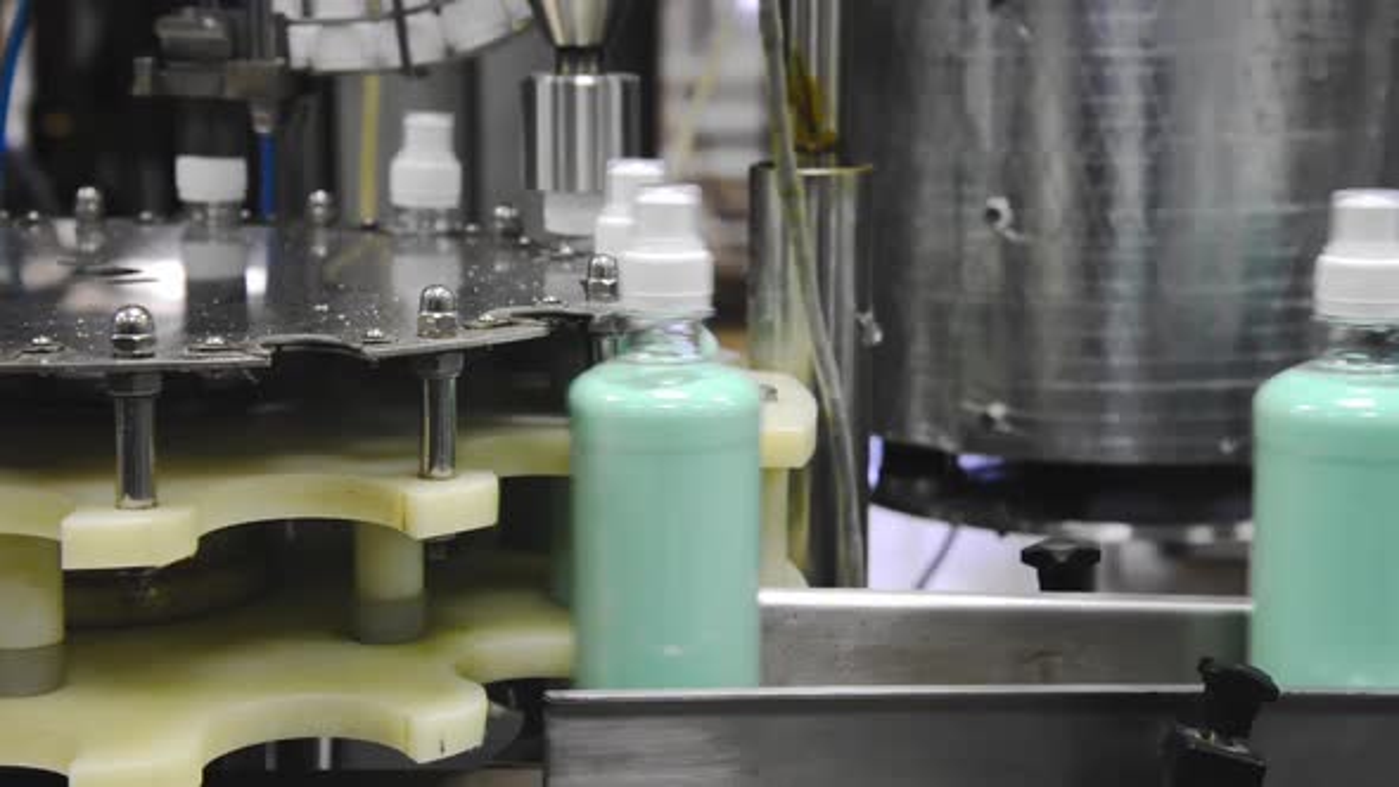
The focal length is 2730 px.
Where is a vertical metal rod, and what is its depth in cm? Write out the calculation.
Position in the image: (133, 408)
Opposite edges: (133, 306), (136, 508)
Apparent size = √((136 - 133)² + (508 - 306)²) = 202 px
Real size ≈ 7.1 cm
Distance = focal length · real size / apparent size = 2730 · 7.1 / 202 = 96.0 cm
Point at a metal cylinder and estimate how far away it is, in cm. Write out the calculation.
Position in the image: (793, 342)
Opposite edges: (807, 171), (831, 584)
Apparent size = √((831 - 807)² + (584 - 171)²) = 414 px
Real size ≈ 18.6 cm
Distance = focal length · real size / apparent size = 2730 · 18.6 / 414 = 122.7 cm
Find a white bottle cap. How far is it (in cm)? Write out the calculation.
Position in the image: (667, 254)
Opposite edges: (665, 314), (669, 186)
Apparent size = √((669 - 665)² + (314 - 186)²) = 128 px
Real size ≈ 4.6 cm
Distance = focal length · real size / apparent size = 2730 · 4.6 / 128 = 98.1 cm
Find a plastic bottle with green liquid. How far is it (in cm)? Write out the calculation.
Position in the image: (665, 480)
Opposite edges: (665, 186), (665, 683)
Apparent size = 683 - 186 = 497 px
Real size ≈ 18.2 cm
Distance = focal length · real size / apparent size = 2730 · 18.2 / 497 = 100.0 cm
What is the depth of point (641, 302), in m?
0.990
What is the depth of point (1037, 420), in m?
1.362
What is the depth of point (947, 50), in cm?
136.1
